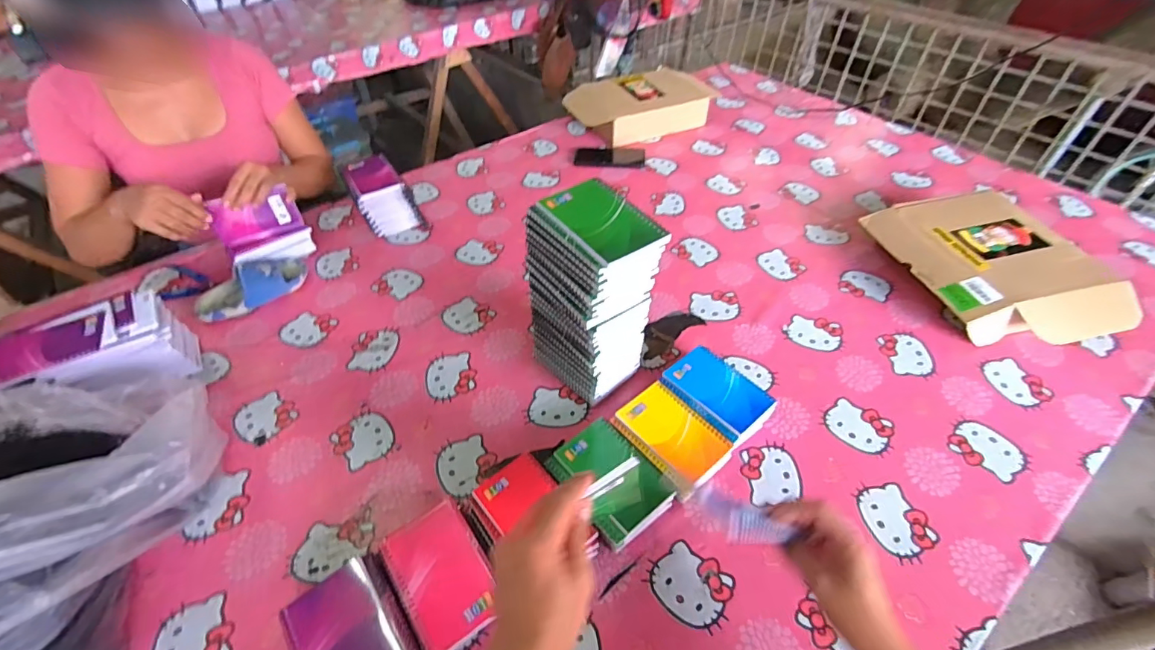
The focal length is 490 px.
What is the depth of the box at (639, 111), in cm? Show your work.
Edge pixels: (574, 118), (715, 90)
Physical size ≈ 36.6 cm
Size in pixels = √((715 − 574)² + (118 − 90)²) = 144 px
Depth = focal length × physical size / size in pixels = 490 × 36.6 / 144 = 124.5 cm
